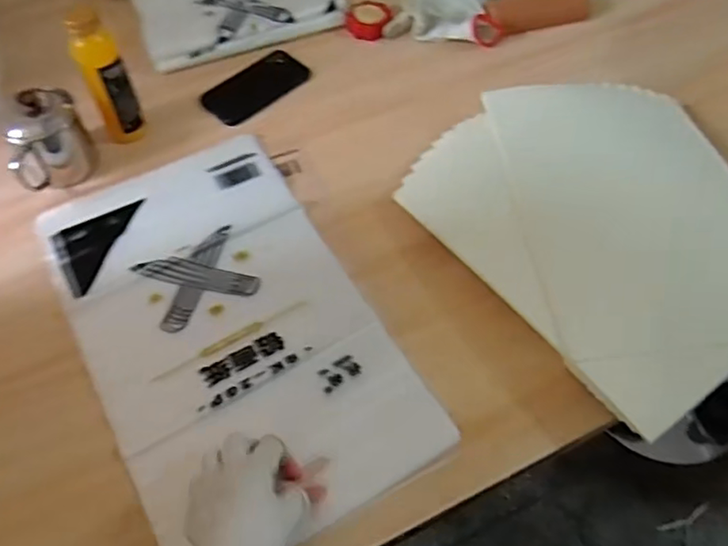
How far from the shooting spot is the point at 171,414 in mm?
590

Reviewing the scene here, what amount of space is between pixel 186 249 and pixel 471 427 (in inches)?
14.50

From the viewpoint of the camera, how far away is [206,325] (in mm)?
649

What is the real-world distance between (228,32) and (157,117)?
16.6 centimetres

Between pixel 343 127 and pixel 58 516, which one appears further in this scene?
pixel 343 127

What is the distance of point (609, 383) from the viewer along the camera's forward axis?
0.572 m

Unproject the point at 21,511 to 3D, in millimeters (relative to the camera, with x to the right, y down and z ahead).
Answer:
(-298, 207, 531)

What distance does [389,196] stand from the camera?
722mm

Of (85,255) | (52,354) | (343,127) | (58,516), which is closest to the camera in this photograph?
(58,516)

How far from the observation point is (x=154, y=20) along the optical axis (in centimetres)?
86.1

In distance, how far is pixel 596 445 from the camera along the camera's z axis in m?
1.361

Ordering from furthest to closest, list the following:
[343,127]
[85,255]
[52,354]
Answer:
[343,127], [85,255], [52,354]

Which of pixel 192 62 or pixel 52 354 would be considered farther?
pixel 192 62

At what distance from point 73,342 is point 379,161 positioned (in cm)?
40.6

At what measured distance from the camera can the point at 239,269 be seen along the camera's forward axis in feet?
2.232

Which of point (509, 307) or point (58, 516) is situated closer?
point (58, 516)

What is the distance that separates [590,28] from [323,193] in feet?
1.580

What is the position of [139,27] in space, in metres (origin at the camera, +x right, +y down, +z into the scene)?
(-0.323, -0.353, 0.867)

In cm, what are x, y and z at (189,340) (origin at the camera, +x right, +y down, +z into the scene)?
(-18.3, 7.0, 63.9)

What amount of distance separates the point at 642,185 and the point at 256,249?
16.28 inches

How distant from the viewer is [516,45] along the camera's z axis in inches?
34.53

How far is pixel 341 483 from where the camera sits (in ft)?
1.868

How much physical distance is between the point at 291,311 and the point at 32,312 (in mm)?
275
